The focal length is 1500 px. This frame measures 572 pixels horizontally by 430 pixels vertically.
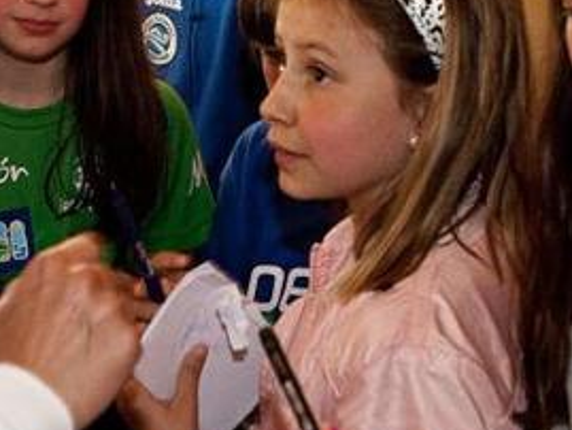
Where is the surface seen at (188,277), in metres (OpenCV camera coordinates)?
(-0.14, 0.09, 2.06)

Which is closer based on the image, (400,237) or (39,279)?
(39,279)

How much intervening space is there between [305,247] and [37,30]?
0.64 m

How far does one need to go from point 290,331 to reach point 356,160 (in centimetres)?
27

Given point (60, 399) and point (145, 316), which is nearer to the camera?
point (60, 399)

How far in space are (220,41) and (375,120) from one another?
1496 mm

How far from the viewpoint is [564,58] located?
1.93 meters

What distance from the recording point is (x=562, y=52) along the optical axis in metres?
1.94

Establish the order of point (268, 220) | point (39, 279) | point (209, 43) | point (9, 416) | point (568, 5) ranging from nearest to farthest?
point (9, 416), point (39, 279), point (568, 5), point (268, 220), point (209, 43)

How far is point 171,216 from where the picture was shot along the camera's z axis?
284cm

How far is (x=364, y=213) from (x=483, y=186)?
223 mm

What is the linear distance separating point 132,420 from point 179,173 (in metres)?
0.94

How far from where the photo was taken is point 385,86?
219 cm

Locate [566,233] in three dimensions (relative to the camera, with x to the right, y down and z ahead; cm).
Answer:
(35, 2, 188)

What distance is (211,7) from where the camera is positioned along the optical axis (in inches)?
145

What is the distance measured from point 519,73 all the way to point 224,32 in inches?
61.3

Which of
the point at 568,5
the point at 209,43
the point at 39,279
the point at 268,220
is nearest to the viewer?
the point at 39,279

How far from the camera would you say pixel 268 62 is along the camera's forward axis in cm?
264

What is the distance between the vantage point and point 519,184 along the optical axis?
2037 mm

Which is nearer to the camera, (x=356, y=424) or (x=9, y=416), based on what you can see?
(x=9, y=416)

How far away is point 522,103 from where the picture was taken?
214cm

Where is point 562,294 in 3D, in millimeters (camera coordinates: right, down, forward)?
(333, 96, 1827)

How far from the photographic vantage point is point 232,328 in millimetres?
2043
